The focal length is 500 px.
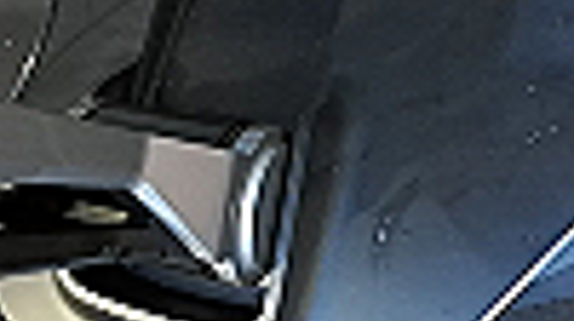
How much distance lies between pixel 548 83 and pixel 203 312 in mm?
335

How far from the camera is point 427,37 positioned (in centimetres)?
41.4

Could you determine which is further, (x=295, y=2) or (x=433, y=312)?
(x=295, y=2)

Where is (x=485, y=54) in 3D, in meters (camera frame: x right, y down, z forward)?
(0.159, -0.085, 0.396)

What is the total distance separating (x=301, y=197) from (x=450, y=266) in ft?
0.426

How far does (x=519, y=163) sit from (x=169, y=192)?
258mm

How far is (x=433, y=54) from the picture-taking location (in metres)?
0.409

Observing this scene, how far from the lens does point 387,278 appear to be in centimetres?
38.5

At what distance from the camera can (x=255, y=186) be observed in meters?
0.349

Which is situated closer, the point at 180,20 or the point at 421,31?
the point at 421,31

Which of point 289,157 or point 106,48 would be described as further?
point 106,48

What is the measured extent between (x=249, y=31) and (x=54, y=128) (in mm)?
308

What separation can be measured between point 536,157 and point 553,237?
6.1 cm

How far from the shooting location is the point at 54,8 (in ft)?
1.814

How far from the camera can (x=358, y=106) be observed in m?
0.420

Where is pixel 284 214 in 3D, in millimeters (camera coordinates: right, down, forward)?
(-2, 43, 395)

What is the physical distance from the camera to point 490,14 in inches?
15.77

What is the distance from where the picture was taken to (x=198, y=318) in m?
0.421

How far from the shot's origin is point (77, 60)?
1.730 feet

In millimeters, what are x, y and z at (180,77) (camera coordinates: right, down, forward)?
(-106, -84, 516)
